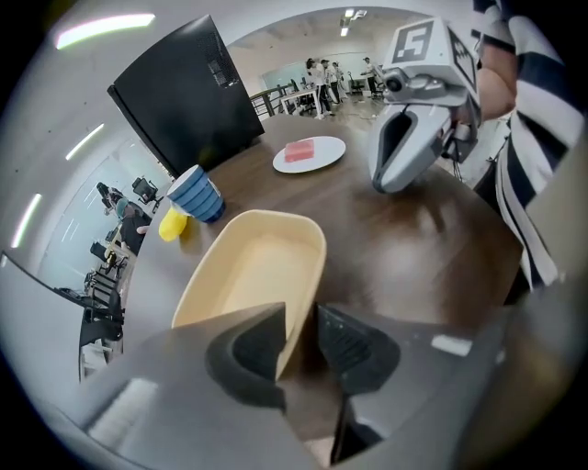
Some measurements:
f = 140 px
[request] How far is pixel column 307, row 358 from me, looking through this camera? I need it in m. Leave out the unit.
[reply] 0.098
[request] How far is pixel column 351, row 242 from me, looking through this camera? I need it in m. Leave out the unit.
[reply] 0.147
[request] How far is pixel column 305, row 241 from me, looking through this camera? I need it in m. Leave out the unit.
[reply] 0.147
[request] How far is pixel column 340, row 265 from me, looking through this camera? I need it in m. Leave out the unit.
[reply] 0.138
[request] How far is pixel column 296, row 199 from me, looking through this camera? I need it in m. Leave out the unit.
[reply] 0.210
[request] How far is pixel column 325, row 172 from me, looking through this camera? I need it in m. Leave out the unit.
[reply] 0.229
[request] depth from camera for pixel column 223, row 210
I need it in m. Leave out the unit.
[reply] 0.253
[request] Distance of pixel column 223, row 210 relative to pixel column 351, row 242? I need it in m. Leave out the unit.
[reply] 0.237
